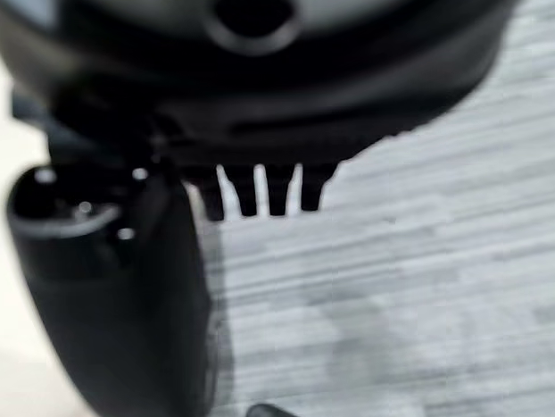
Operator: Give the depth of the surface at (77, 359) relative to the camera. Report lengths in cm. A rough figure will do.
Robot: Around 6 cm.
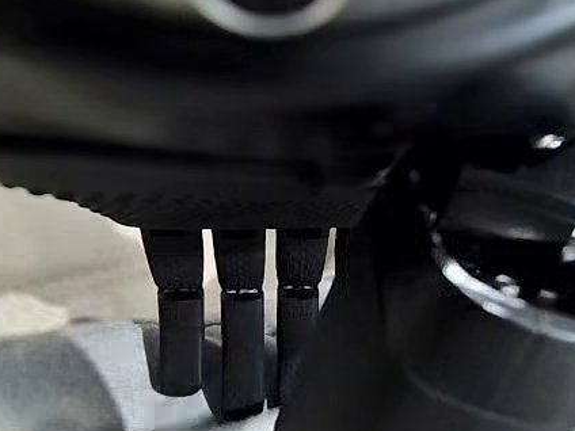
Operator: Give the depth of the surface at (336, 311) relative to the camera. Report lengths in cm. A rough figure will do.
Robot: Around 7 cm.
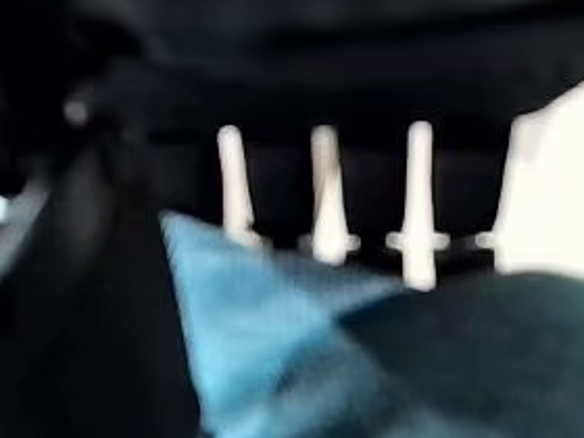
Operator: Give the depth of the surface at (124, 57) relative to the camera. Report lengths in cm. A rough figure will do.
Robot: Around 6 cm.
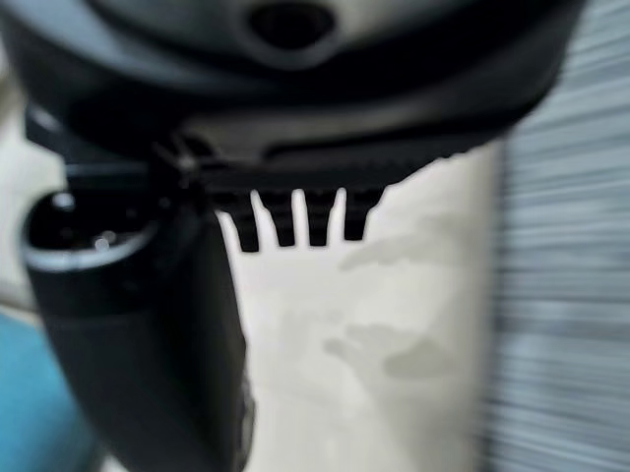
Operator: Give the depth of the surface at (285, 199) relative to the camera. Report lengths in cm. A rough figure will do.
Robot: Around 12 cm.
